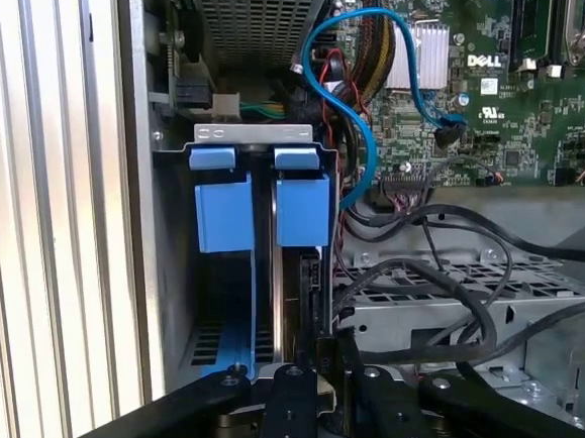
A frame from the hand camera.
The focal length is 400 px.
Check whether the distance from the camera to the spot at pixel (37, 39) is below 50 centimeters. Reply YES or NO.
YES
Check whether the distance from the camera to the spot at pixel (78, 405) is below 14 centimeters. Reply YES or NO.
NO
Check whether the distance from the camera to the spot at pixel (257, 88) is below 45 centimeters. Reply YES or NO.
YES
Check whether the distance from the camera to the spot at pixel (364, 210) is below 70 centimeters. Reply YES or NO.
YES
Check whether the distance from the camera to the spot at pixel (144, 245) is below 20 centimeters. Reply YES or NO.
YES
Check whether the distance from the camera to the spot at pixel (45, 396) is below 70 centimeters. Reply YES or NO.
YES
